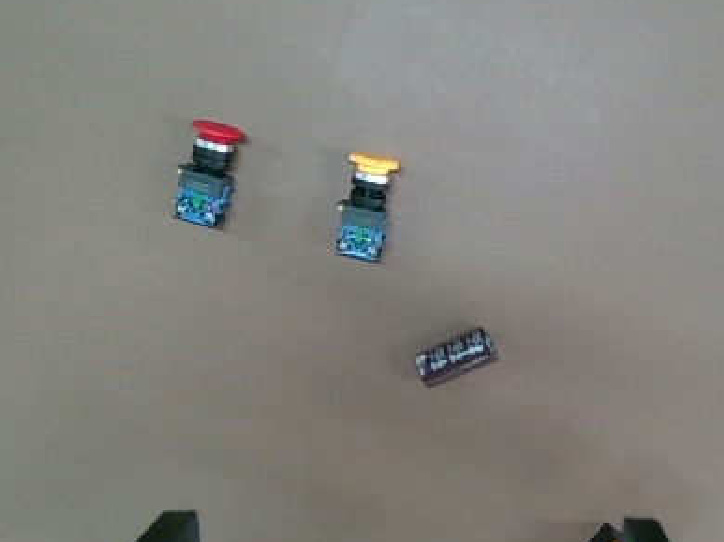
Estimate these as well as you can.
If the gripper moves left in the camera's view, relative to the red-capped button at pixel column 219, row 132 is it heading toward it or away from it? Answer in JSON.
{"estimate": "toward it"}
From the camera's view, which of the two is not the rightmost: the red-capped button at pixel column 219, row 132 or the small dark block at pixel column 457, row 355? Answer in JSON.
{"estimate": "the red-capped button"}
